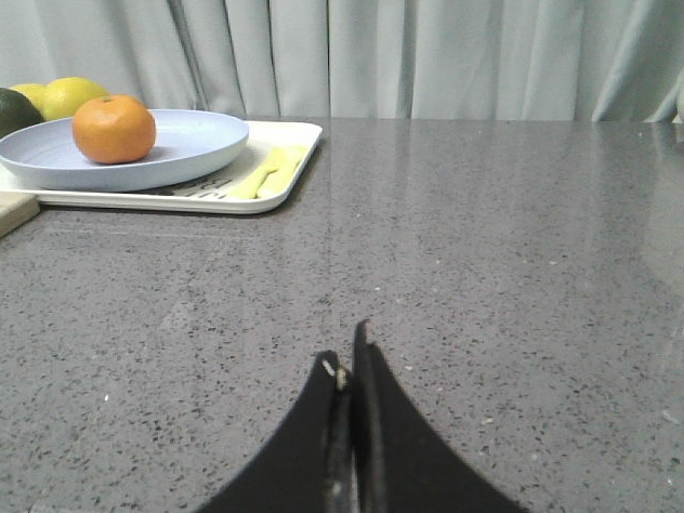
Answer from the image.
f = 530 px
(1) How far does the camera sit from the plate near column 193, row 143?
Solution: 58.7 cm
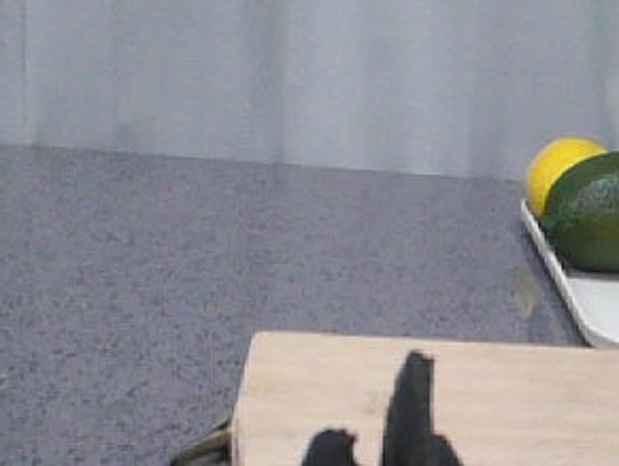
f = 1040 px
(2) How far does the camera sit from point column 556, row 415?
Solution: 35.9 cm
